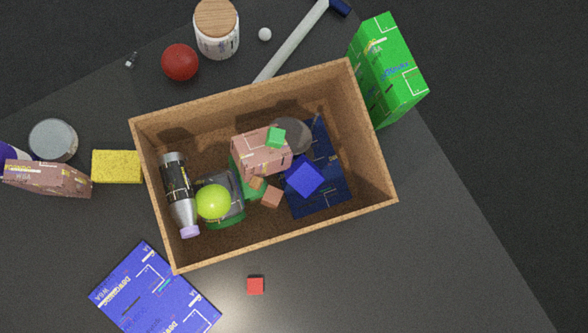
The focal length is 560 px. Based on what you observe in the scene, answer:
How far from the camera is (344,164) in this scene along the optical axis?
3.749 feet

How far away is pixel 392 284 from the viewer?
1.115 m

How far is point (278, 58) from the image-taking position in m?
1.142

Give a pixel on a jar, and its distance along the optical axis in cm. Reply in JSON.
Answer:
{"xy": [216, 28], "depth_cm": 103.3}

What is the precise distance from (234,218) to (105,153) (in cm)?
28.6

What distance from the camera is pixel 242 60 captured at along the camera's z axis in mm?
1161

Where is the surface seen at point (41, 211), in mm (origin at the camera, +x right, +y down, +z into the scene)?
(-486, 86, 1075)

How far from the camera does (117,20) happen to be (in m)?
1.912

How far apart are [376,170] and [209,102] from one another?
12.07 inches

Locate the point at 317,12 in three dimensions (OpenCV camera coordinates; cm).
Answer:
(5.0, -32.1, 116.8)

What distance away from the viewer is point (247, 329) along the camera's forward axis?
42.32 inches

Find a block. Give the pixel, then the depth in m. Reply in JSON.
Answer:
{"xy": [256, 182], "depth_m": 0.978}

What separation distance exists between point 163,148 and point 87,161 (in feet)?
0.495

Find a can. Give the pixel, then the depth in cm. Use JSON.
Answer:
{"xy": [53, 141], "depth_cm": 106.4}

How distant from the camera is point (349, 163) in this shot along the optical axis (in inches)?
44.71

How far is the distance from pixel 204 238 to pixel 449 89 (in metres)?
1.223

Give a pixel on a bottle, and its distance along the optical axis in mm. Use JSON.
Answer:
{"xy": [179, 193], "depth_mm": 906}

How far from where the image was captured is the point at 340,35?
1191 mm

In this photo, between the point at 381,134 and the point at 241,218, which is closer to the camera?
the point at 241,218

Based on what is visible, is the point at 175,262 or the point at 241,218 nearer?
the point at 175,262

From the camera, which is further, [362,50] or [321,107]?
[321,107]
